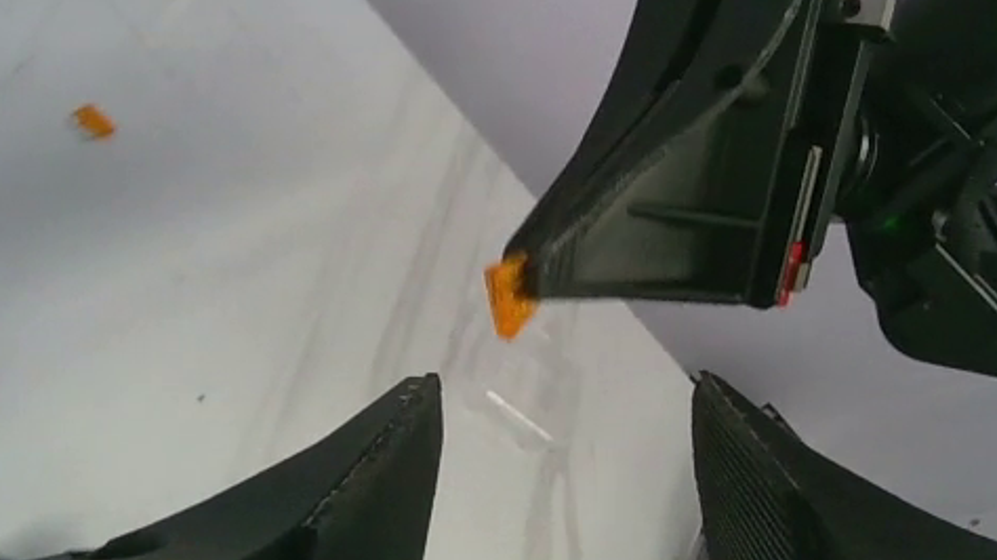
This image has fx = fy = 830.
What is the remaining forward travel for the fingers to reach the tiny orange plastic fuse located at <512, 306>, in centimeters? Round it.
~4 centimeters
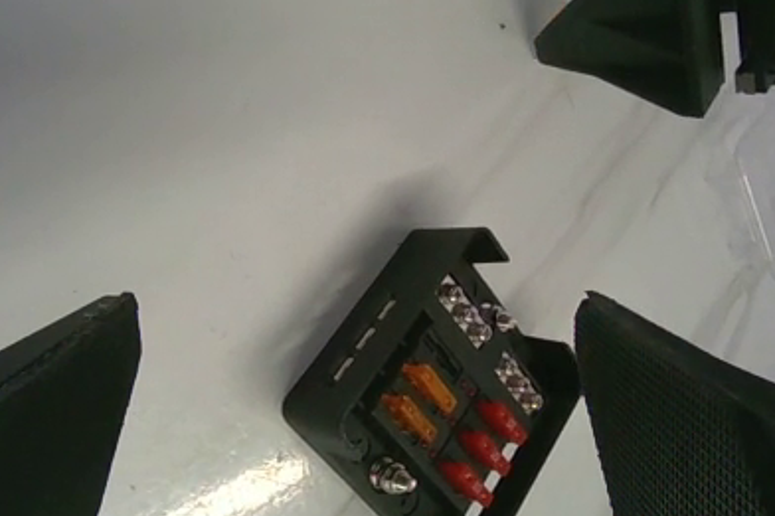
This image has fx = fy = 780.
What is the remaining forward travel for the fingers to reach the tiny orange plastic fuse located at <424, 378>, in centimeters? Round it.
~3 centimeters
